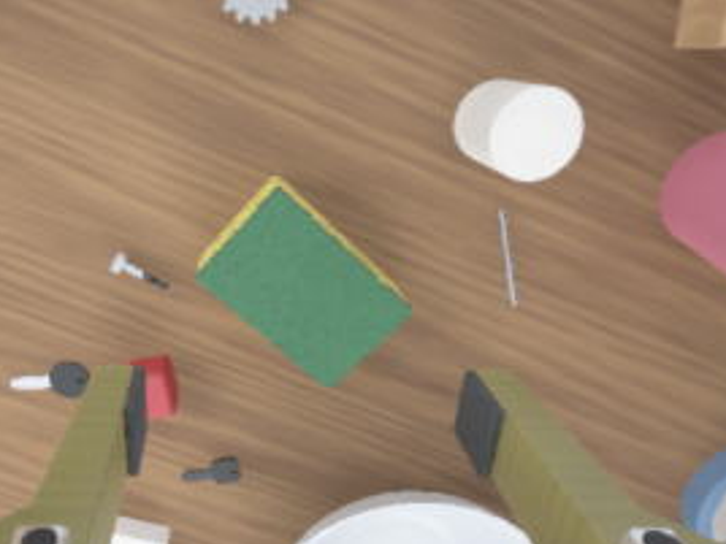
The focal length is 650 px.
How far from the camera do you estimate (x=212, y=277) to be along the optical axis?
327mm

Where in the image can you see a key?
[58,380]

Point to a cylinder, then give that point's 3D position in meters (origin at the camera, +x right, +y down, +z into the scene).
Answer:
[518,128], at (0.063, -0.061, 0.309)

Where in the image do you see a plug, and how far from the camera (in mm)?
[161,385], 347 mm

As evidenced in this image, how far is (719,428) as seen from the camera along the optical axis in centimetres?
45.4

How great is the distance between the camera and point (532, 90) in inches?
12.02

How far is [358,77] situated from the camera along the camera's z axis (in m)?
0.347

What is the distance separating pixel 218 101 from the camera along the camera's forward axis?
0.337 m

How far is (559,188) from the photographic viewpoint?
38.4 cm

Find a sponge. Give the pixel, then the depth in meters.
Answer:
[302, 285], 0.337 meters

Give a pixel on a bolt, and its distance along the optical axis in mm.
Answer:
[136,272], 349 mm

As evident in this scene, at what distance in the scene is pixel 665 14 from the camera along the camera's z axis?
364 mm

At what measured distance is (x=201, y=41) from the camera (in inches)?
12.88
